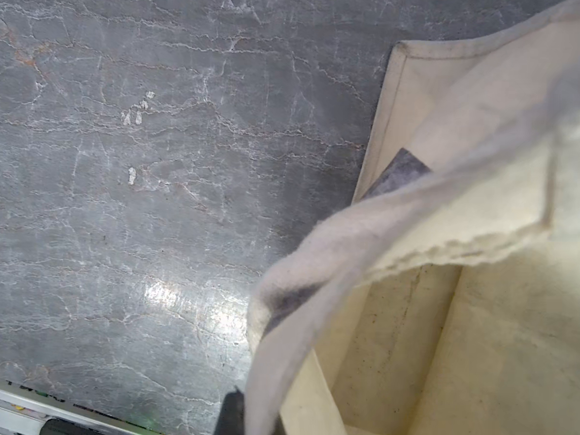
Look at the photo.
Work out how far pixel column 29, row 187 is from the camera's viewpoint. Answer: 26.8 centimeters
For the log: distance between pixel column 129, row 125 and pixel column 21, row 316? Answer: 20.6 centimeters
What's the range from the camera to pixel column 21, row 316? Answer: 28.2 centimeters
